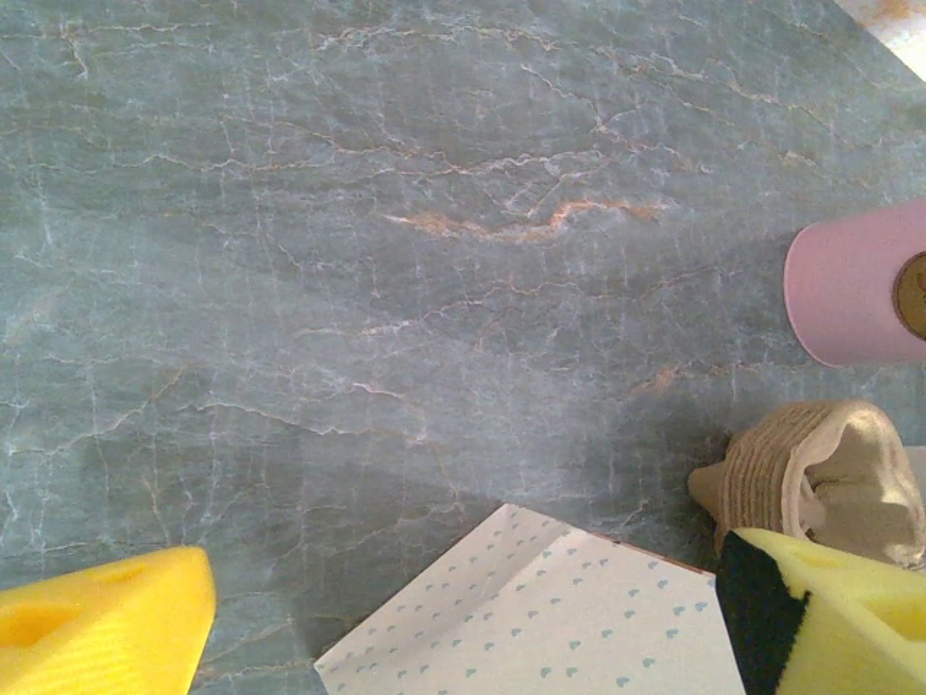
### is the pink cup on the gripper's right side
yes

### How far is the pink cup beyond where the jaws currently end, along the gripper axis?
Roughly 27.8 cm ahead of the tips.

